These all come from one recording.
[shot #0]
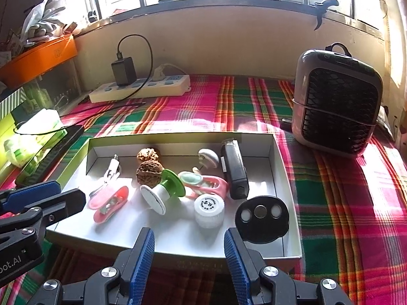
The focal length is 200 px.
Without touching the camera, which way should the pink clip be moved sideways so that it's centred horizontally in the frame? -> right
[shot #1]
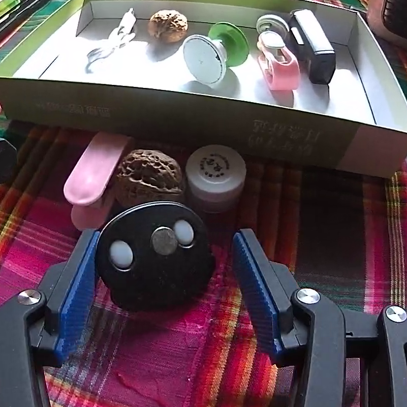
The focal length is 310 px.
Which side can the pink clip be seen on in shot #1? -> right
